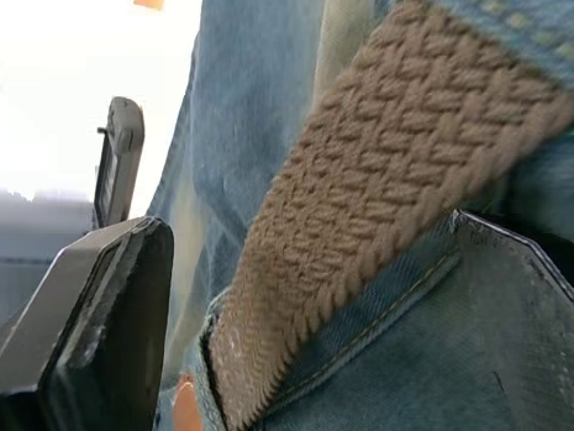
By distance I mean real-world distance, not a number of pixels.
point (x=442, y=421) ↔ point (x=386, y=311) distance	2.3 centimetres.
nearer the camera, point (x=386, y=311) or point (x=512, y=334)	Point (x=512, y=334).
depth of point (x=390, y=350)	10.4 centimetres.
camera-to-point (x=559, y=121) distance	6.7 centimetres.
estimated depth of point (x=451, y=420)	9.2 centimetres.
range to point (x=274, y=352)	10.9 centimetres.
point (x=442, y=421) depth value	9.3 centimetres.
